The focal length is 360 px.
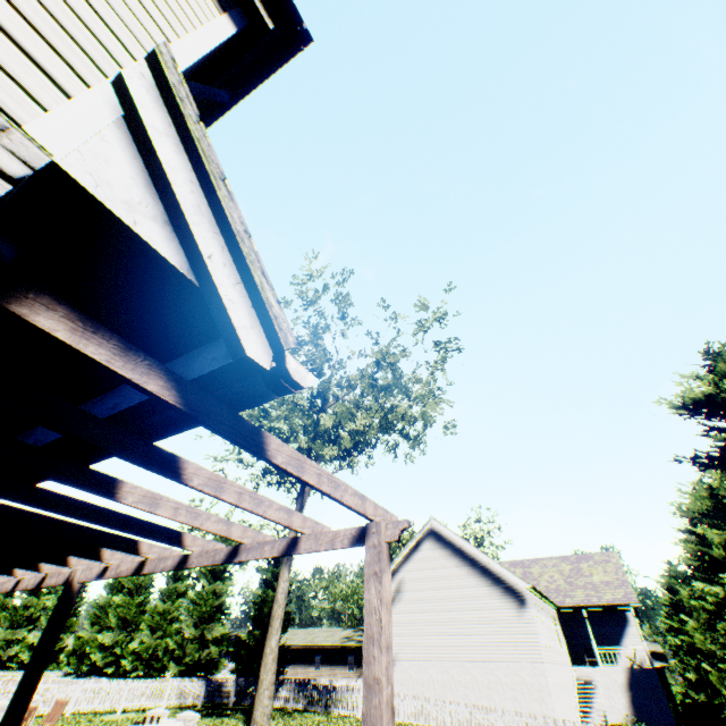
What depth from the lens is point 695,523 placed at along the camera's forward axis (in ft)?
60.7

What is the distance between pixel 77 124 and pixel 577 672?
36.0 m

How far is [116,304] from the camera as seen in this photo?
76.2 inches

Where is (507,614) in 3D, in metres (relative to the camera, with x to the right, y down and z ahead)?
(8.22, 14.29, 20.64)

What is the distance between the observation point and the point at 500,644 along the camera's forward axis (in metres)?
20.0

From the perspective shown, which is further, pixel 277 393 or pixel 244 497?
pixel 244 497

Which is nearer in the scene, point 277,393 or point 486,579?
point 277,393

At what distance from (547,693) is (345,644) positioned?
34.1 m

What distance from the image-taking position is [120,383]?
8.15 feet

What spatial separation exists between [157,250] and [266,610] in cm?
3749

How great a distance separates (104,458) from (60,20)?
2.63m

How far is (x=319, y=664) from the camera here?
163ft

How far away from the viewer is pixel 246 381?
81.3 inches

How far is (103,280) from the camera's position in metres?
1.81

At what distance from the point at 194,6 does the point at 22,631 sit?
67589 millimetres

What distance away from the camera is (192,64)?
7.84 feet

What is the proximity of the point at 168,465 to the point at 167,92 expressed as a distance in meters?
2.24

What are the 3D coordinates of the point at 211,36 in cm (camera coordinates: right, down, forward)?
(-114, -246, 273)

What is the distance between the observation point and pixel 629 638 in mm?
26328

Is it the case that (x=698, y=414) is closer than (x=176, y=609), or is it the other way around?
(x=698, y=414)

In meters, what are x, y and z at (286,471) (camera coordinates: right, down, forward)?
(-0.51, 0.72, 2.42)

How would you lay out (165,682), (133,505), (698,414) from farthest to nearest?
(165,682) > (698,414) > (133,505)

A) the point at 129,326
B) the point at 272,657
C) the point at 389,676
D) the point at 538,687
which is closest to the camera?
the point at 129,326
